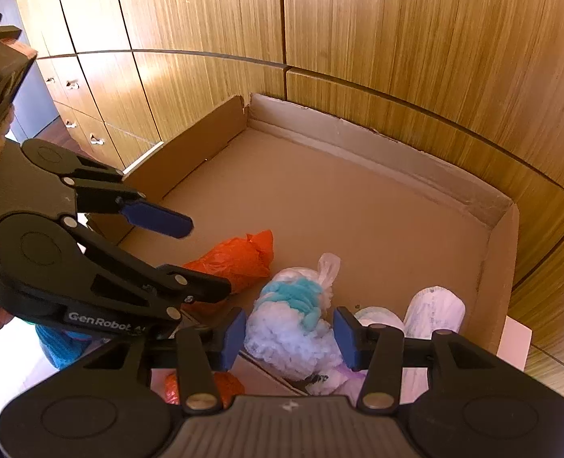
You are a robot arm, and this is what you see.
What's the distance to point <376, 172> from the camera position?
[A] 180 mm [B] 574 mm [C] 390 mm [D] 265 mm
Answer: [D] 265 mm
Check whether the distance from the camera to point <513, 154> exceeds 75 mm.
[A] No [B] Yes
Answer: [B] Yes
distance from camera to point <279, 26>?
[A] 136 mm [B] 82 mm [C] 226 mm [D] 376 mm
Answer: [C] 226 mm
